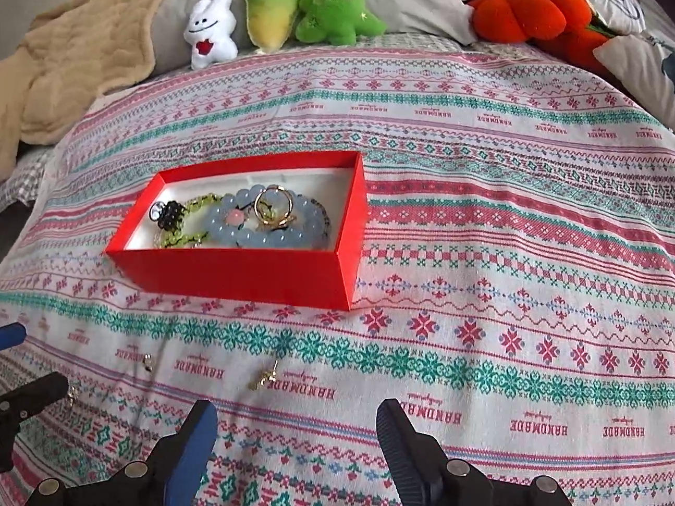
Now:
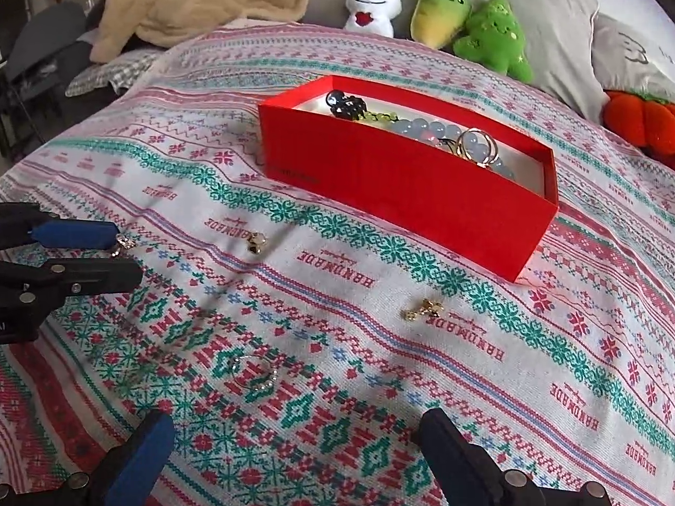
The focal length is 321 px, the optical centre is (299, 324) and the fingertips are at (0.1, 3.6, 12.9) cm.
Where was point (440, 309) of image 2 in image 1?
[274, 374]
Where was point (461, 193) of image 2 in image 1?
[265, 271]
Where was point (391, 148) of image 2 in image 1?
[198, 257]
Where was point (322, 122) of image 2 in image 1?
[148, 254]
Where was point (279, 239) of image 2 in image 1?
[160, 355]
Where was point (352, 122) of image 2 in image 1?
[166, 246]
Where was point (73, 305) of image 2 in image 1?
[51, 443]
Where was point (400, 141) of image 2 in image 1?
[204, 252]
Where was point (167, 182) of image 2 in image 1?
[80, 326]
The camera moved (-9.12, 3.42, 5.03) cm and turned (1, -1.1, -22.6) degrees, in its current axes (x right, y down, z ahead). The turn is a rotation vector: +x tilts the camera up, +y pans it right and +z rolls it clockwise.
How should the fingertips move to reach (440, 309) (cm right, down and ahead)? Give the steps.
Match in image 1: (274, 374)
Lens distortion: small
With the camera's turn undone = (274, 374) rotated by (-1, 1.1, 22.6) degrees = (262, 367)
Shift in x = 262 - 440 = -178 px
Pixels from centre = 262 - 299 = -37 px
Depth = (focal length * move right - pixels from centre * move ahead) / shift = (321 * (-9.12) - (-37) * 5.03) / (-178) = (-2927.52 - (-186.11)) / (-178) = -2741.41 / (-178) = 15.4 cm
Right of the camera ~ 7.3 cm
Down from the camera ~ -0.7 cm
Offset = (right, down, depth) - fingertips = (7.3, -0.7, 15.4) - (0.1, 3.6, 12.9) = (7.2, -4.3, 2.5) cm
Would the fingertips close on that exact spot? no
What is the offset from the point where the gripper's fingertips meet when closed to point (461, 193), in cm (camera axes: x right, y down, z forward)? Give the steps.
Match in image 1: (265, 271)
Lens distortion: too large to triangulate
Depth ~ 14.3 cm
Right of the camera ~ 8.5 cm
Down from the camera ~ -6.9 cm
Offset = (right, down, depth) - fingertips = (8.5, -6.9, 14.3) - (0.1, 3.6, 12.9) = (8.4, -10.5, 1.4) cm
Would the fingertips close on that exact spot? no
